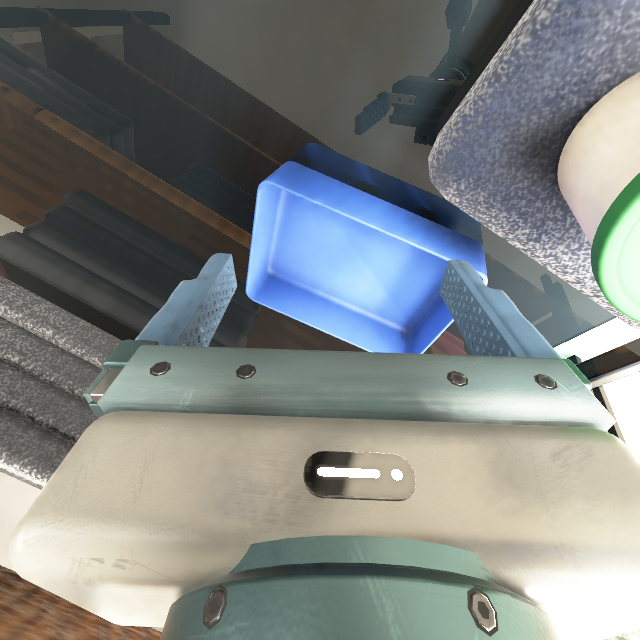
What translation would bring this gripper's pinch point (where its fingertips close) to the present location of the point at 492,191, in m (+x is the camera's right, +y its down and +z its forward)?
(0.099, -0.056, 0.029)

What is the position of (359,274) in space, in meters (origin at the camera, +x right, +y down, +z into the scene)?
(0.044, -0.050, 0.333)

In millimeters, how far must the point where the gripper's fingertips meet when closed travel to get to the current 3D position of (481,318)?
73

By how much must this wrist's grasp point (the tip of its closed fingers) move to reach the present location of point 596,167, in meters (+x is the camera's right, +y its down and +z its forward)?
(0.107, -0.040, -0.034)

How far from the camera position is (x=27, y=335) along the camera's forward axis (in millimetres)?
522

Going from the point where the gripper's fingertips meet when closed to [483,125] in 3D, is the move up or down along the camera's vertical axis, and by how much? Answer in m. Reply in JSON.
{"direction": "up", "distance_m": 0.086}

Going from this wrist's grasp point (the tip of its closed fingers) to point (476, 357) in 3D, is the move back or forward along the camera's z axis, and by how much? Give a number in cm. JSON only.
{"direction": "back", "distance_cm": 8.4}

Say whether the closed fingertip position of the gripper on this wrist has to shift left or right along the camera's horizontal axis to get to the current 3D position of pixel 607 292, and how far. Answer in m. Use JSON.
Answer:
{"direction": "right", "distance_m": 0.102}

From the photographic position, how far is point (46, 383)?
0.50 meters

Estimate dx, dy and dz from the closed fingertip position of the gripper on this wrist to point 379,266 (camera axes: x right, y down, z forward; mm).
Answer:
(53, -31, 157)

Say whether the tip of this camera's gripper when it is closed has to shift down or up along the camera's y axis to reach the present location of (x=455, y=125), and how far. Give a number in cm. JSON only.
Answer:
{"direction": "up", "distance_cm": 9.5}

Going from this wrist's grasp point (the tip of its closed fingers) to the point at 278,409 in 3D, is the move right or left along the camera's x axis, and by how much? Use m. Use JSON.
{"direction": "left", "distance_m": 0.019}

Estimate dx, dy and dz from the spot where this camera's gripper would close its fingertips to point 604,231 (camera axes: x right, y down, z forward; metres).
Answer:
(0.091, -0.006, -0.055)

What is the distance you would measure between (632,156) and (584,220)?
0.03 metres

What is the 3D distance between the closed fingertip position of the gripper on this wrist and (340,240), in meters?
0.16

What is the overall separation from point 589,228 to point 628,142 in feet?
0.10

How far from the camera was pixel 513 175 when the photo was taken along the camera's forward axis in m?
0.18

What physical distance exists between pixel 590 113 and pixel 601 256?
3.67 inches

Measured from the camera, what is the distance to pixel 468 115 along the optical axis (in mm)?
178

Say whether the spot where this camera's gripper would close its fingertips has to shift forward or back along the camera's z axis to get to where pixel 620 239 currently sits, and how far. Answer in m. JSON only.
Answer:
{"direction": "back", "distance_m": 0.057}
